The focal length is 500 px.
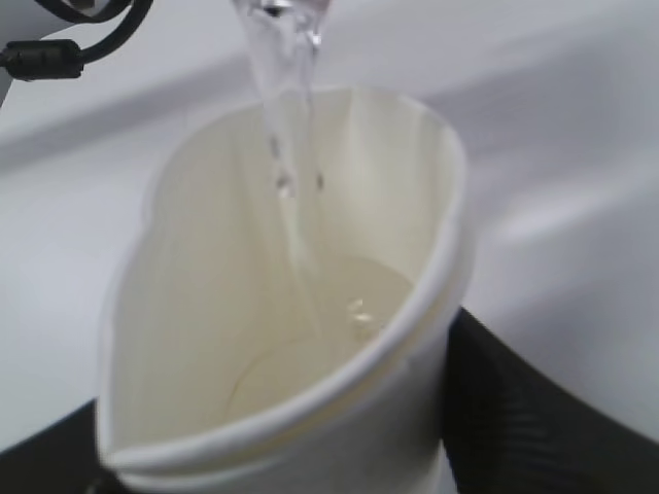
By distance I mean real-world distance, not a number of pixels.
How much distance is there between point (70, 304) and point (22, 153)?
216mm

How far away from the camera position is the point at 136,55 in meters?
0.526

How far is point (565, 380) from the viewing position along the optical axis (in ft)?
0.609

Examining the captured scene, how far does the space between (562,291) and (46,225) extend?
31.5cm

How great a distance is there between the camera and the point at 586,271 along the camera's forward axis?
0.217 meters

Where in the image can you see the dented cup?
[207,310]

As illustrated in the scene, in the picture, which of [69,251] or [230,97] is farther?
[230,97]

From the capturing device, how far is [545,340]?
0.199m

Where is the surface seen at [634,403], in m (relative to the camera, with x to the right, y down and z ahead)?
(0.104, 0.060, 0.175)

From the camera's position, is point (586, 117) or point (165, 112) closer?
point (586, 117)

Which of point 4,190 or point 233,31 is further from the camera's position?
point 233,31

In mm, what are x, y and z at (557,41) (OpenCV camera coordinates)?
(155, -129, 351)

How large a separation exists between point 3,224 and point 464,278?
316 millimetres

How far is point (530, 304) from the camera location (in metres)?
0.212

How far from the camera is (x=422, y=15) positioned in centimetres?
43.2

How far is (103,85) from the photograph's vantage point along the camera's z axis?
48.9 cm

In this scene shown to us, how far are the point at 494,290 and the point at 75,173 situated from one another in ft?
1.035

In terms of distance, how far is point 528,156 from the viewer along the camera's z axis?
0.905 ft

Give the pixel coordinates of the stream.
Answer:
[283,135]
